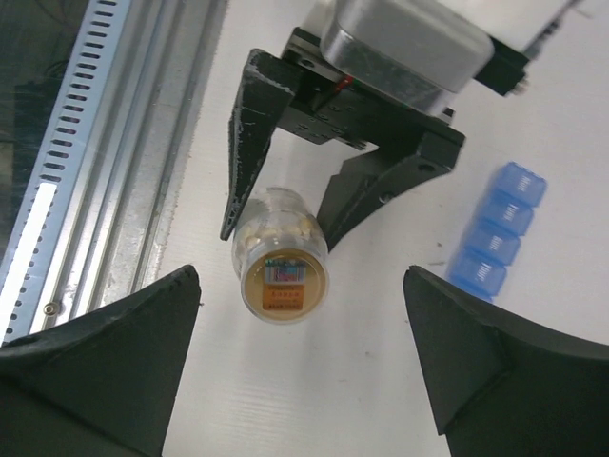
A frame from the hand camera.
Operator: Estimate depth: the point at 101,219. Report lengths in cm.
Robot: 31.3
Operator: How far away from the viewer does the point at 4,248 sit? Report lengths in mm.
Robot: 305
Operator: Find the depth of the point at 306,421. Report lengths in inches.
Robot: 11.6
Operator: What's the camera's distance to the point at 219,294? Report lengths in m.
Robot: 0.307
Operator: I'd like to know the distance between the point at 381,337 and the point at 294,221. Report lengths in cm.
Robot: 16.5
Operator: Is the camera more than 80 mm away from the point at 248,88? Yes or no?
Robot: yes
